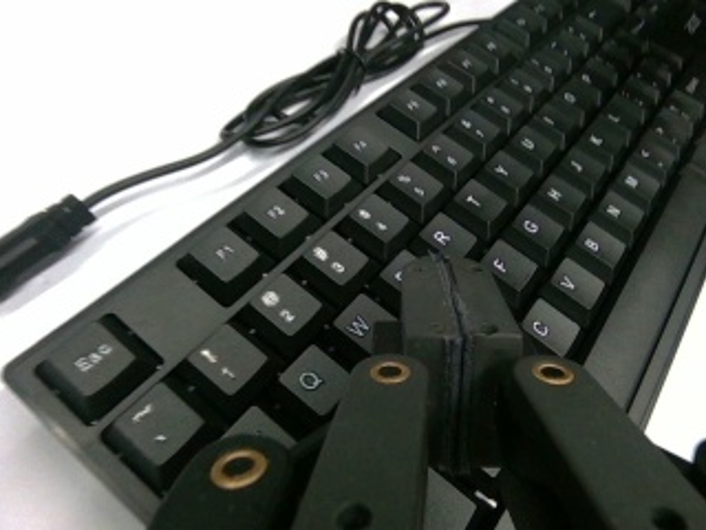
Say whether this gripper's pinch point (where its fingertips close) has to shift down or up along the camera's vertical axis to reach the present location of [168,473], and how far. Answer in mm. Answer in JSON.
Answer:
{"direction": "down", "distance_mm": 36}

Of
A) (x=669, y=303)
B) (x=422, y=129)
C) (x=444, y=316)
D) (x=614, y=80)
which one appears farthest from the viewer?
(x=614, y=80)

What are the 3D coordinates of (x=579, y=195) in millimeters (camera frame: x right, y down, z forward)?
(77, -24, 156)

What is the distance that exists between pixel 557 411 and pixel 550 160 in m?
0.130

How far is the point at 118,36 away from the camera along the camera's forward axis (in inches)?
8.26

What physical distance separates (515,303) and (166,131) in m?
0.138

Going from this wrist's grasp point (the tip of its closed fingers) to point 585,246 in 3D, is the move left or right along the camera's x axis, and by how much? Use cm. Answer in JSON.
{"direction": "right", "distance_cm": 5.3}

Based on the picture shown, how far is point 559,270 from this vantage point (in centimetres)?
13.9

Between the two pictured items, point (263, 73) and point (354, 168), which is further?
point (263, 73)

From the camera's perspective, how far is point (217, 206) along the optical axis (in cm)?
16.6

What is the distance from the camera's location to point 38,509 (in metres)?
0.115

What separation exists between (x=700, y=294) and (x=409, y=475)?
0.164 m

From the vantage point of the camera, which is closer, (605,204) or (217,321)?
(217,321)

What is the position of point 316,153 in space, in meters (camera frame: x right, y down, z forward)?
(-0.011, -0.036, 0.157)

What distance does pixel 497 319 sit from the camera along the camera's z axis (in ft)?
0.263

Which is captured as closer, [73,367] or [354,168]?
[73,367]

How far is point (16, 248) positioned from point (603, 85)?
216 millimetres

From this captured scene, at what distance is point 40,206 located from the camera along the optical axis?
0.523 ft

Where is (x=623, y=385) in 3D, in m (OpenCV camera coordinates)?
(0.073, 0.033, 0.123)

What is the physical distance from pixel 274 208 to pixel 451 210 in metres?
0.054

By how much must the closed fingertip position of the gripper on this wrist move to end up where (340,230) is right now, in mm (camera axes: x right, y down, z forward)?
(-24, -18, 31)

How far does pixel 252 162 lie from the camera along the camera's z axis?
0.178 metres

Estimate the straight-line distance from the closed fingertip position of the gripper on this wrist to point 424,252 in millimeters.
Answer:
30

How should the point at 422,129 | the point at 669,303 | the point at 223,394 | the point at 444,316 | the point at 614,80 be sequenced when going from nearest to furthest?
the point at 444,316, the point at 223,394, the point at 669,303, the point at 422,129, the point at 614,80

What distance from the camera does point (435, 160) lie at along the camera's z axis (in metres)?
0.156

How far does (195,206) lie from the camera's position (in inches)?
6.49

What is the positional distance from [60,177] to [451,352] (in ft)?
0.490
